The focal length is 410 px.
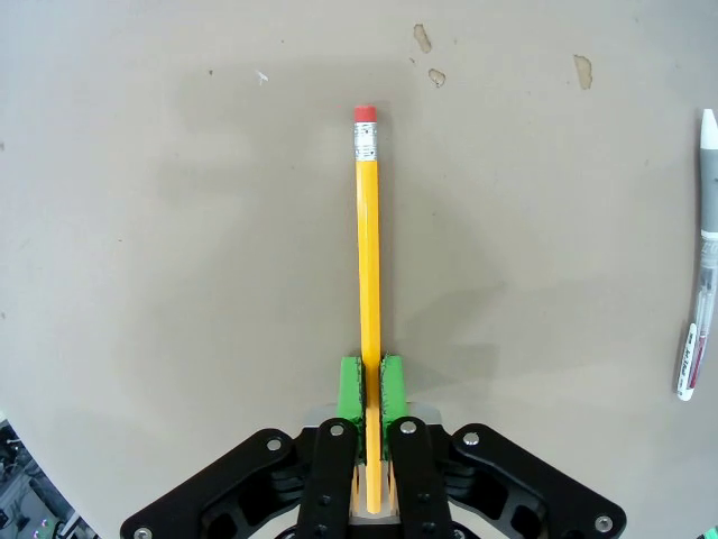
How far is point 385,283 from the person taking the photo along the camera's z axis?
0.479 ft

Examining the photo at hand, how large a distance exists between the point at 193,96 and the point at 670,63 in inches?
7.06

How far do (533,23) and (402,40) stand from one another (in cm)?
4.6

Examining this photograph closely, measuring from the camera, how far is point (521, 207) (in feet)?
0.437

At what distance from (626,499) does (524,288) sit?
0.593 ft

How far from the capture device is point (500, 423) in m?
0.167

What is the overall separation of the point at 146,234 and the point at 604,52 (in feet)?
0.604

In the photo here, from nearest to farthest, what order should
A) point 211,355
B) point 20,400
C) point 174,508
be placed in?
point 174,508 < point 211,355 < point 20,400

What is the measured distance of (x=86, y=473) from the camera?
0.205 metres

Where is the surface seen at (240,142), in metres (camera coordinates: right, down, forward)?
(-0.040, -0.045, 0.129)

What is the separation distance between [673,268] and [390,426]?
0.137 m

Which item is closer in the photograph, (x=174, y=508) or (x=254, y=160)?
(x=174, y=508)

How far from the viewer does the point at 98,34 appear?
114mm

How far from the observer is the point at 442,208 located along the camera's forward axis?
0.135m

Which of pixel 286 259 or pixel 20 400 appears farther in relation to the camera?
pixel 20 400

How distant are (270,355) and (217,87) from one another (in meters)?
0.104

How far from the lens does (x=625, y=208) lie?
13.0cm

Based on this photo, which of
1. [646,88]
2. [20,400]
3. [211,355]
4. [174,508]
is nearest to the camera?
[174,508]

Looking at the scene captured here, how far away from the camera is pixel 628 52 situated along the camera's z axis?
4.27 inches

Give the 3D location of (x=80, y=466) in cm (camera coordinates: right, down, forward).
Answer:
(-18.5, 12.7, 20.4)

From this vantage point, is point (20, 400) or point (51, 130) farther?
point (20, 400)

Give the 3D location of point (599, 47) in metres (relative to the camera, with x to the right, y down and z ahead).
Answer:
(0.085, -0.080, 0.110)

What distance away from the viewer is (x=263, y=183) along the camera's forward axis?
13.5cm
